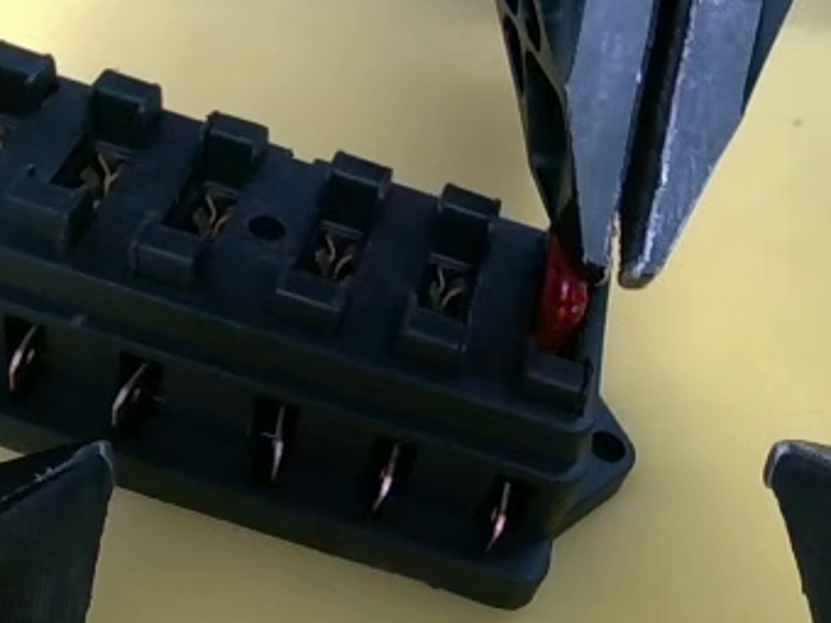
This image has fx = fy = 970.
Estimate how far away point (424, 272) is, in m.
0.123
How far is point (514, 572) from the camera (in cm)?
12.1
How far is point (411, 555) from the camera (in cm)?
12.2
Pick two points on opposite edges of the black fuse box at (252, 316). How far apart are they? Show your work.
Real span ~ 4.8 cm
Endpoints: (191, 506), (303, 162)
Span in pixels = sqrt((303 - 191)**2 + (506 - 162)**2) = 362 px
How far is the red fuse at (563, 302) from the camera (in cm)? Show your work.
Real span ~ 1.1 cm
Endpoints: (557, 353), (569, 261)
Span in pixels = sqrt((569 - 557)**2 + (353 - 261)**2) = 93 px
Distance = focal length * real span / span in pixels = 970 * 1.1 / 93 = 11.5 cm
